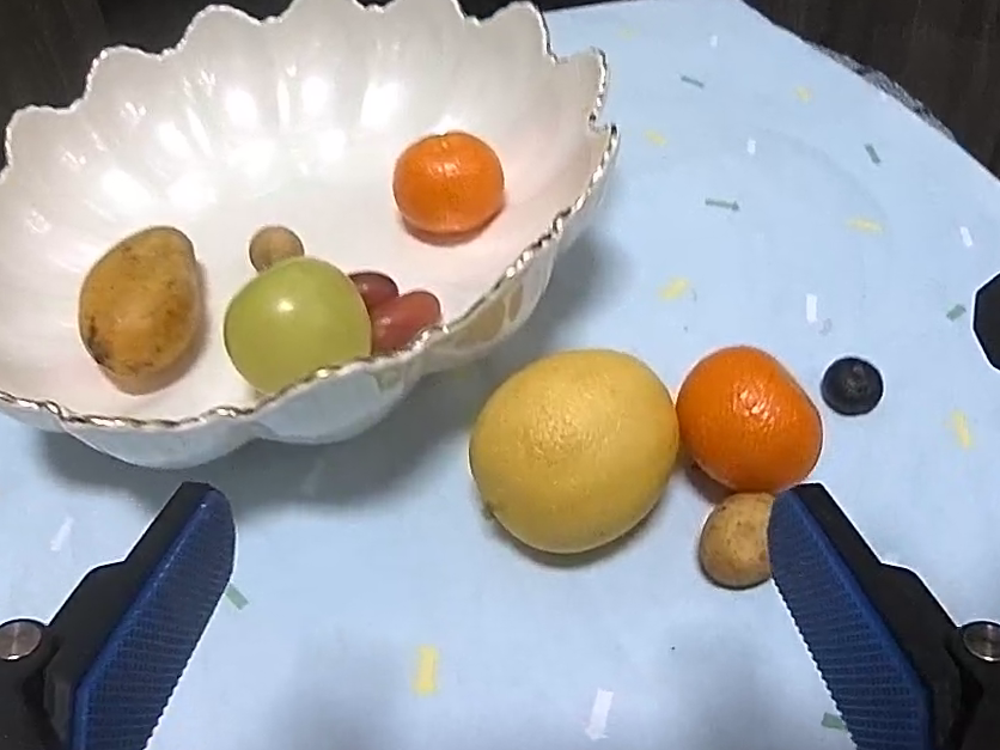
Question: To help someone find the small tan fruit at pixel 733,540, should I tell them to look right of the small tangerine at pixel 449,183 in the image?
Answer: yes

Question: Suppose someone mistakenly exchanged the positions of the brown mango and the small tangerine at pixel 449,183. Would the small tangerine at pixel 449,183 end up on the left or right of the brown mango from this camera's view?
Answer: left

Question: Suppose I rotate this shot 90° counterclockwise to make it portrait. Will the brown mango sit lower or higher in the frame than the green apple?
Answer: lower

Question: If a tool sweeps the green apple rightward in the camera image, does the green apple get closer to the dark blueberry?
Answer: yes

